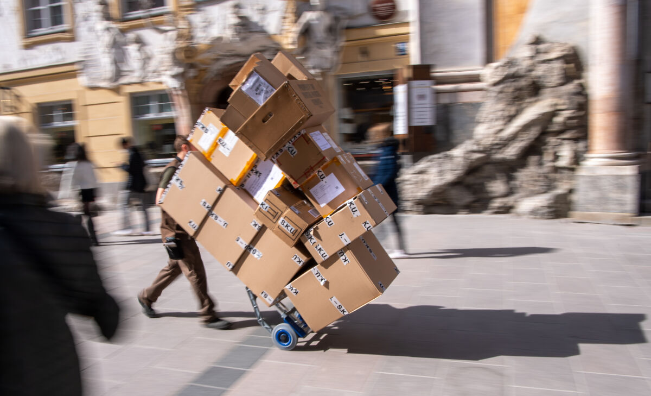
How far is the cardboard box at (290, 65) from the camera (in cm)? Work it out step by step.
Edge pixels: (278, 52), (308, 79)
Actual size ≈ 33.5 cm
Size in the image = √((308 − 278)² + (79 − 52)²) = 40 px
Focal length ≈ 530 px
Distance from the camera = focal length × actual size ÷ size in the image = 530 × 33.5 ÷ 40 = 443.9 cm
